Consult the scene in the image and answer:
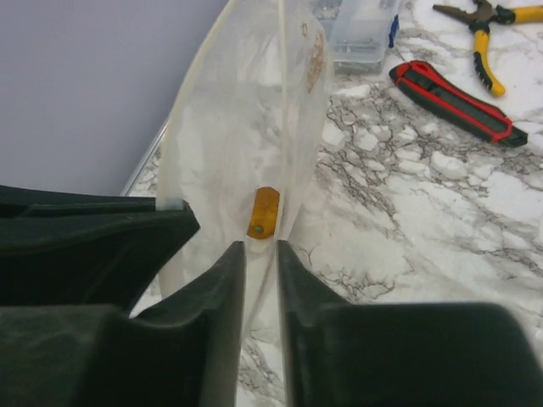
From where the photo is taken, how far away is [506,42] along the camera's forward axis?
1.188ft

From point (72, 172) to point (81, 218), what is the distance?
16.82 inches

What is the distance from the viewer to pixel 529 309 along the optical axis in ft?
0.955

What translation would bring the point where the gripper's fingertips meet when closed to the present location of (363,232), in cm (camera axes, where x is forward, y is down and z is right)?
(21.5, 1.0, 10.4)

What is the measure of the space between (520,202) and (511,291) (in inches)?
3.36

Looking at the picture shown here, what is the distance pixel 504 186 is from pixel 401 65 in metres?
0.175

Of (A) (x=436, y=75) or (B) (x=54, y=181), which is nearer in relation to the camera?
(A) (x=436, y=75)

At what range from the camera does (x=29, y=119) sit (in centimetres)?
40.8

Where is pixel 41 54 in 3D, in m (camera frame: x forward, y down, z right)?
(0.390, -0.179, -0.276)

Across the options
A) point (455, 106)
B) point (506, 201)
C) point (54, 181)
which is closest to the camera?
point (506, 201)

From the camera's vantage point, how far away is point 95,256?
0.405ft

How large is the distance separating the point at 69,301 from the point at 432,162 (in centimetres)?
35.0

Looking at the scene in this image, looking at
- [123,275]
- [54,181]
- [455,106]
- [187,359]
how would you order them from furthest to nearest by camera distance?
[54,181], [455,106], [123,275], [187,359]

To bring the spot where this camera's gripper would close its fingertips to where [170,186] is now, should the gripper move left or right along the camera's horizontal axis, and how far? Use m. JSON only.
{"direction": "left", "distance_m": 0.040}

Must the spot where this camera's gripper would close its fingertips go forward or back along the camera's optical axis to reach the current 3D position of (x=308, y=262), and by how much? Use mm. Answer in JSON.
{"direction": "forward", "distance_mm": 229}

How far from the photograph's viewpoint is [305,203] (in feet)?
1.310

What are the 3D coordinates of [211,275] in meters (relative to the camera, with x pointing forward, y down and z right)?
(0.103, 0.022, -0.019)

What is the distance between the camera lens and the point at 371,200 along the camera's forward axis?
1.215 ft

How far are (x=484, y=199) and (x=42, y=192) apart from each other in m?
0.360

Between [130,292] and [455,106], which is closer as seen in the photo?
[130,292]

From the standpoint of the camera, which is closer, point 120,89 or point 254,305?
point 254,305

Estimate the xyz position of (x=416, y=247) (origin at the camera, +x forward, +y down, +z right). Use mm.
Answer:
(340, 43, 146)

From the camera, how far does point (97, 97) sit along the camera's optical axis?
0.463 metres

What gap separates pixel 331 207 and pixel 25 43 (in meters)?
0.396

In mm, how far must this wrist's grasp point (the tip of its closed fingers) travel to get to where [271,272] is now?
248

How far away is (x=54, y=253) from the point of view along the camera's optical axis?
0.110m

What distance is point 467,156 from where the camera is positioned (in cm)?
34.5
